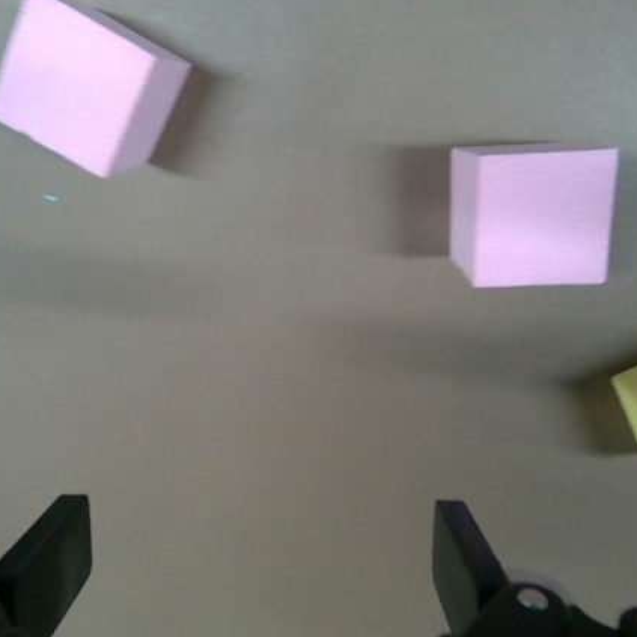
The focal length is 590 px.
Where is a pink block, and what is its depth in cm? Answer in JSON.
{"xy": [82, 83], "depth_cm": 25.3}
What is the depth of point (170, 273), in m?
0.35
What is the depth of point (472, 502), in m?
0.38
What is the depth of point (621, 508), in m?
0.37
